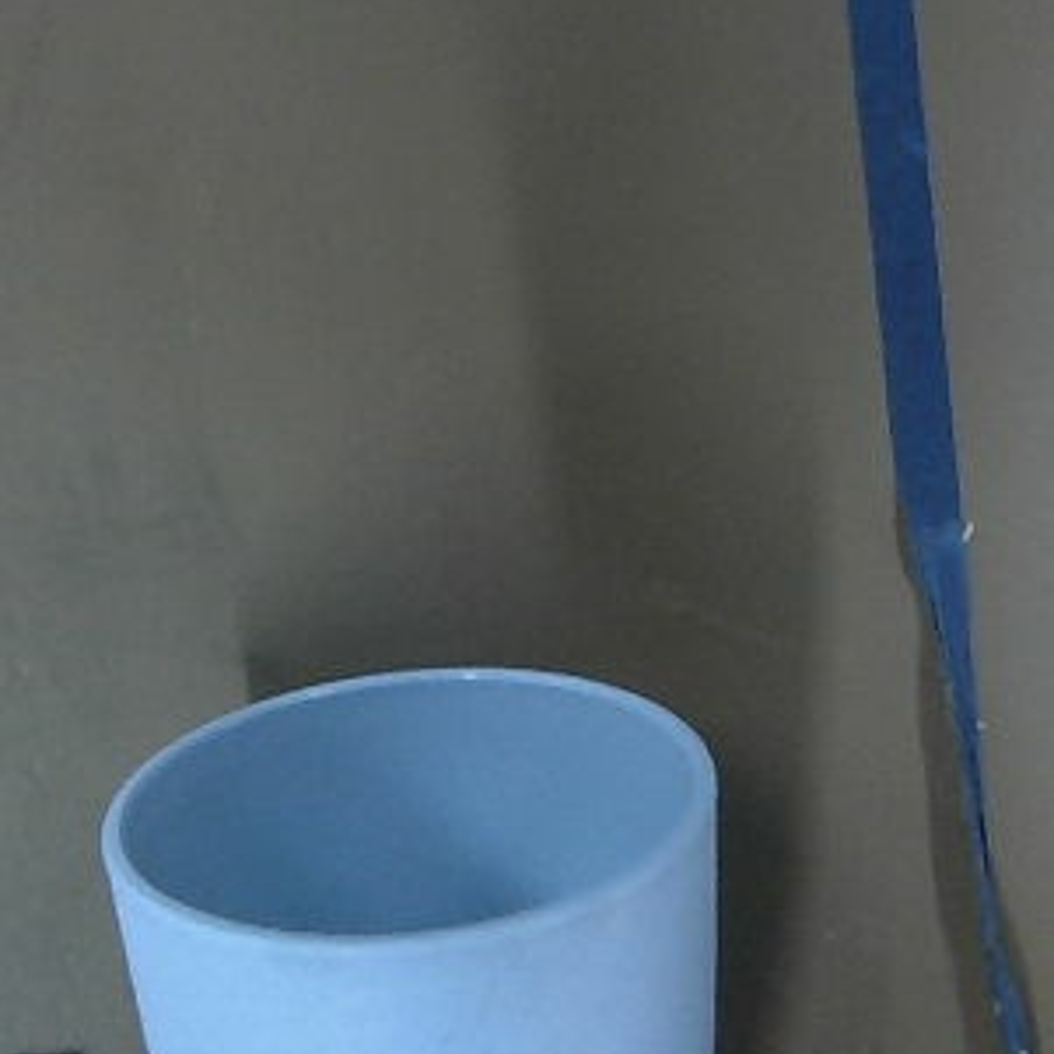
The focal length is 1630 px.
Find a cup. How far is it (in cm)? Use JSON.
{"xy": [414, 894], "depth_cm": 24.9}
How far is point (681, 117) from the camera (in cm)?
23.8
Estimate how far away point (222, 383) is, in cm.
23.8
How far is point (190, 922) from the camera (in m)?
0.18
